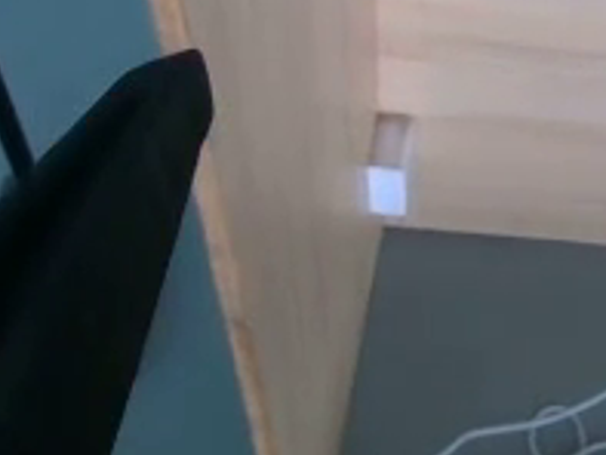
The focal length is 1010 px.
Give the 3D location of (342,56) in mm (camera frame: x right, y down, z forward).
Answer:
(33, -134, 828)

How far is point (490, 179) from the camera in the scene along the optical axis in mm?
1138

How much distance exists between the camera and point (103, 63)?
141.6 centimetres

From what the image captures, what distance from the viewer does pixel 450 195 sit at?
1.168 m

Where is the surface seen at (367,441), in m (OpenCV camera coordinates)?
(0.071, 0.217, 1.090)

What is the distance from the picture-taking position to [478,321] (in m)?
1.149

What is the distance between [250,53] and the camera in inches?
21.72

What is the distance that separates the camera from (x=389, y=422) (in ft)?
3.603

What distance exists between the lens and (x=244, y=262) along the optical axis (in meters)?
0.591

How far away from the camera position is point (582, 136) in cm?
106.2

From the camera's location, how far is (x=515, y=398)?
1.098 meters
